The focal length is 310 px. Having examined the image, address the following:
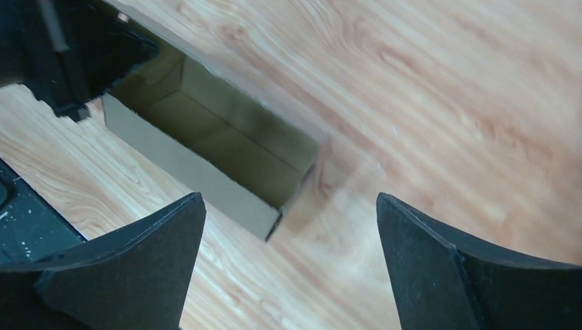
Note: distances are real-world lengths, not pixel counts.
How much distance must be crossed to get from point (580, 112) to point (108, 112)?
46.0 centimetres

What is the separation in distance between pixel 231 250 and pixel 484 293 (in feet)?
0.916

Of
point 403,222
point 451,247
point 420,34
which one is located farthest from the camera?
point 420,34

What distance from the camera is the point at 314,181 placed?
0.321m

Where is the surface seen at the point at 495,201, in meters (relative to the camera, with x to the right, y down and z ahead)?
(0.209, 0.037, 0.311)

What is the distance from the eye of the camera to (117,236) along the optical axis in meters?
0.092

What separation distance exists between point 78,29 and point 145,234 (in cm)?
17.3

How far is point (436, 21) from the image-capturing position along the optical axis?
33.4cm

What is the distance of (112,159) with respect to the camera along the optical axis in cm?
33.3

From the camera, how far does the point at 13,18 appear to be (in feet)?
0.497

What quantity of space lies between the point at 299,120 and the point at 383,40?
5.03 inches

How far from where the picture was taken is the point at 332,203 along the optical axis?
31.8 centimetres

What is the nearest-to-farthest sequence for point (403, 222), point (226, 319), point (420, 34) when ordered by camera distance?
point (403, 222) < point (226, 319) < point (420, 34)

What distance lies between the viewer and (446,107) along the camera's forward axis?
0.323 metres

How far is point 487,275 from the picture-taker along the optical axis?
64mm

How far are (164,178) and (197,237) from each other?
0.214 m

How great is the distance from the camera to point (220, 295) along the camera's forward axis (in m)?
0.313

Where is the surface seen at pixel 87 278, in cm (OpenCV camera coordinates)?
(-4.3, 2.4, 6.4)

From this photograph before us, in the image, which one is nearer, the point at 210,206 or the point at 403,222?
the point at 403,222

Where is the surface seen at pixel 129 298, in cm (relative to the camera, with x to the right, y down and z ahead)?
(-4.3, 3.5, 8.1)

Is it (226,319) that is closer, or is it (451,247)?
(451,247)

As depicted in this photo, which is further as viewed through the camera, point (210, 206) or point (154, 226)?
point (210, 206)

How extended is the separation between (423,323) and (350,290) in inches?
8.87
